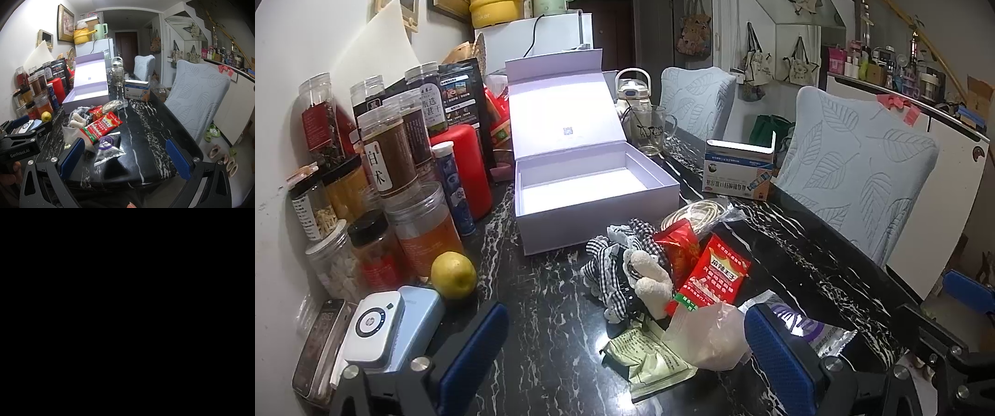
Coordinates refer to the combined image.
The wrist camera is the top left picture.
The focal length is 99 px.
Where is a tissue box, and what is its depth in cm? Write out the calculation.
Pixel: (138, 93)
Endpoints: (124, 88), (150, 89)
Size in pixels = sqrt((150 - 124)^2 + (89 - 88)^2) = 26 px
True size: about 12.4 cm
Distance from the camera = focal length * true size / size in pixels = 99 * 12.4 / 26 = 47.2 cm
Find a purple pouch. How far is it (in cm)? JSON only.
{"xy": [108, 149], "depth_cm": 18.6}
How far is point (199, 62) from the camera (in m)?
1.767
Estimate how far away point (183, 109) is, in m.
0.536
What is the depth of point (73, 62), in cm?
72.9
